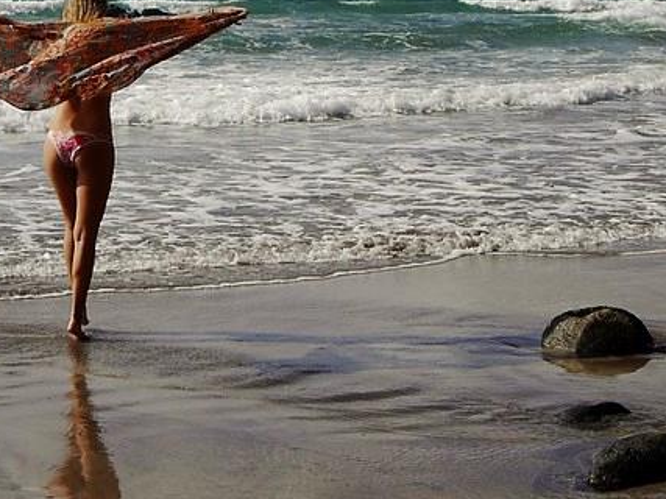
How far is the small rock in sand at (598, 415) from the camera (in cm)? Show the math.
Opposite edges: (557, 417), (631, 411)
Physical size ≈ 30.1 cm
Apparent size = sqrt((631 - 557)^2 + (417 - 411)^2) = 74 px
Focal length ≈ 1330 px
Distance = focal length * physical size / apparent size = 1330 * 30.1 / 74 = 541.0 cm
